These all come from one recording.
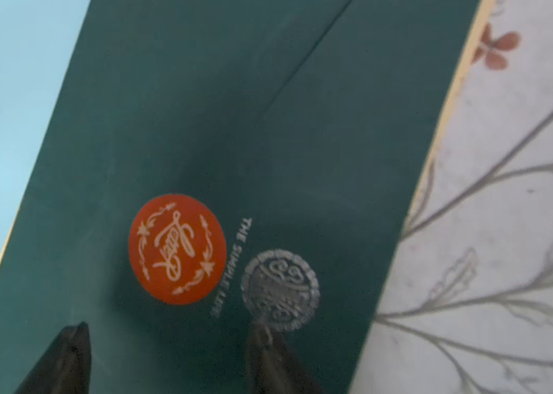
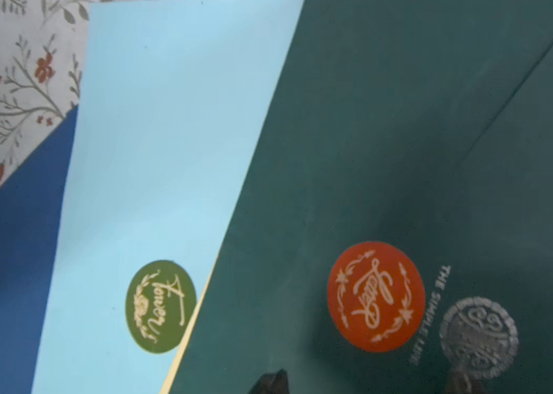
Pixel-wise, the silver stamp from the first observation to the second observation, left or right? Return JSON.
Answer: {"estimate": "right"}
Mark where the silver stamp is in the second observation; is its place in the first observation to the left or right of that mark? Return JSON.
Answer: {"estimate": "left"}
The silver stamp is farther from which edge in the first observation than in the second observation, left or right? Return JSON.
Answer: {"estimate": "right"}
